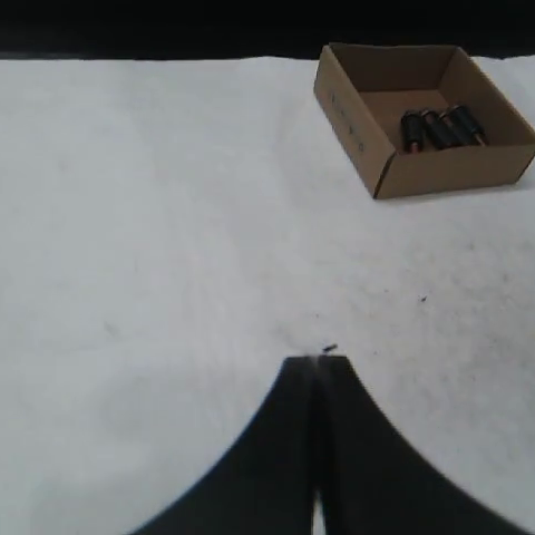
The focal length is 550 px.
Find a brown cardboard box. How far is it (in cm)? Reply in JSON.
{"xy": [367, 86], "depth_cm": 55.6}
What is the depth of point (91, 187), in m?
0.387
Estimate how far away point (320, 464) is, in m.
0.108
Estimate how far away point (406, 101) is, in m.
0.561
